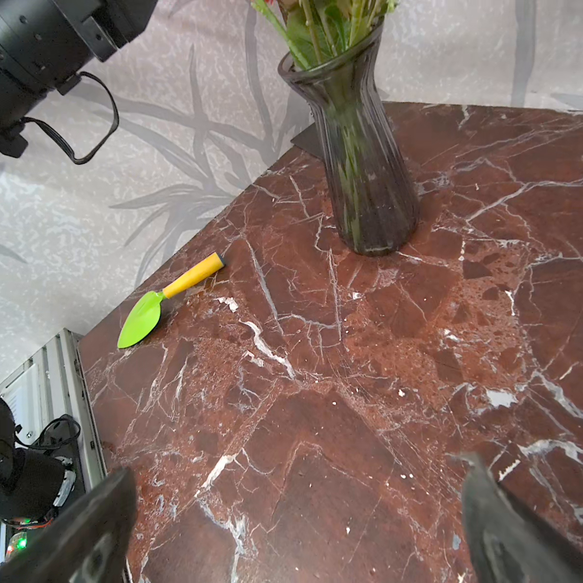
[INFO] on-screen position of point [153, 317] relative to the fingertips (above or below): above
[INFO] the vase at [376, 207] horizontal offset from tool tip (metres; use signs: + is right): +0.086
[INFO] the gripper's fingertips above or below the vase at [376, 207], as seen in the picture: below
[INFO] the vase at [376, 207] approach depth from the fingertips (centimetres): 30.2
